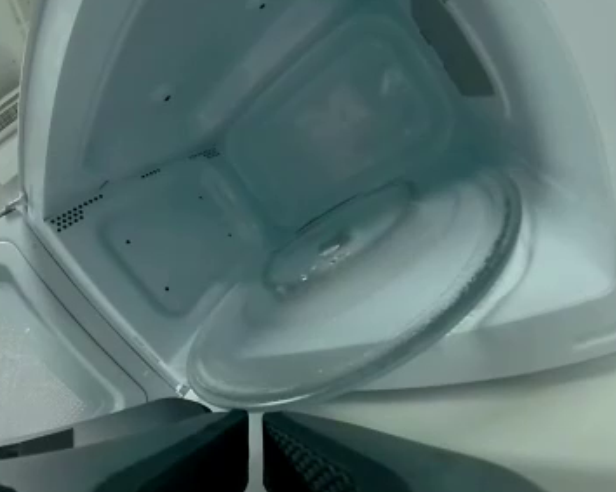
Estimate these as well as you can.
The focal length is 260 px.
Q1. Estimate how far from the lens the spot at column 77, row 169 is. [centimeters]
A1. 14.8 centimeters

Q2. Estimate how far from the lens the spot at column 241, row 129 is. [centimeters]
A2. 33.1 centimeters

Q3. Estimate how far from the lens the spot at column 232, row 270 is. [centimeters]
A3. 31.2 centimeters

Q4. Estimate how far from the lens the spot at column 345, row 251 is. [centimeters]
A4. 20.0 centimeters

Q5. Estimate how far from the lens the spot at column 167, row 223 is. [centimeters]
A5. 26.6 centimeters

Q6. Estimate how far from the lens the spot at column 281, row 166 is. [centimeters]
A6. 34.3 centimeters

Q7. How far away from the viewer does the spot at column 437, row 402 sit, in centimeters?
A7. 10.5 centimeters

